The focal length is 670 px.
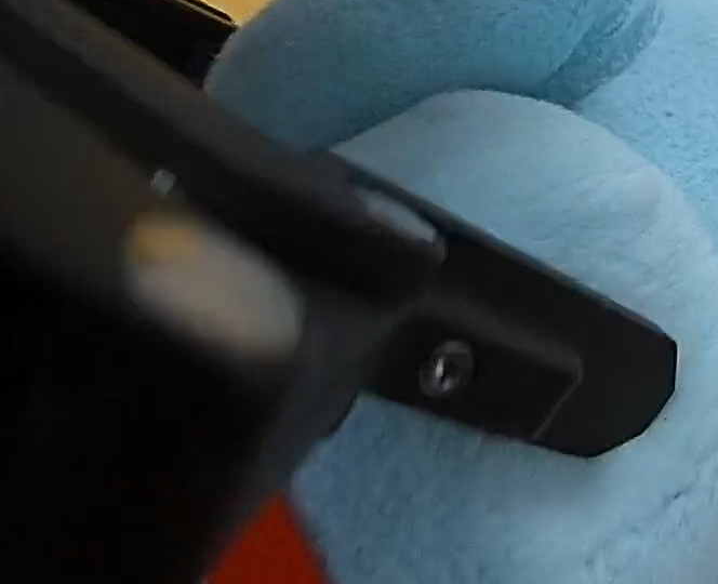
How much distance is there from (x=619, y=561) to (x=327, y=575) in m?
0.038

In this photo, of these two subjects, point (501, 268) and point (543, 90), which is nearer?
point (501, 268)

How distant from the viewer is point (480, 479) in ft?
0.253

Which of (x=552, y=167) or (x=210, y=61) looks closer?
(x=552, y=167)

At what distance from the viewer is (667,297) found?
0.076 metres

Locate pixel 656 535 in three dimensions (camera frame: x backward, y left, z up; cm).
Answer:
(-7.5, -3.7, -3.2)

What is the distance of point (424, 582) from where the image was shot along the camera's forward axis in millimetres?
79

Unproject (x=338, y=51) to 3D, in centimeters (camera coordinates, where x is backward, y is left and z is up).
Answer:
(-8.8, 0.4, 3.3)

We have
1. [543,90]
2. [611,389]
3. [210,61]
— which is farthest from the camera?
[210,61]

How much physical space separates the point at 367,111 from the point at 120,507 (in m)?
0.067

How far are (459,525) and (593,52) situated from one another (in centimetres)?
7.0

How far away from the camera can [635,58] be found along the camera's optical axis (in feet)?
0.306

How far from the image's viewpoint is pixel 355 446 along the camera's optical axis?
8.0 centimetres

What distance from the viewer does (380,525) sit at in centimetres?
8.0

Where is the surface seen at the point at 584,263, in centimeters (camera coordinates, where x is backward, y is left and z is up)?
(-7.6, -2.7, 0.3)

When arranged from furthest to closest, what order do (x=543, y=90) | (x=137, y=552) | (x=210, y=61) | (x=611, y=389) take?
(x=210, y=61), (x=543, y=90), (x=611, y=389), (x=137, y=552)

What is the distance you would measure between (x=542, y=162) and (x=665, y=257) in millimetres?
20

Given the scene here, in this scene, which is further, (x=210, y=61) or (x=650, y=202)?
(x=210, y=61)

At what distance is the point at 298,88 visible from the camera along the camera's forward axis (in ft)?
0.295

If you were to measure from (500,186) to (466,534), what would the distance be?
4.3cm

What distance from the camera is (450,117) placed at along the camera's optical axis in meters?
0.086

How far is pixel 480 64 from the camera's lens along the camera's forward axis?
0.290 ft

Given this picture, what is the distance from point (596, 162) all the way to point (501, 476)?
0.041 metres
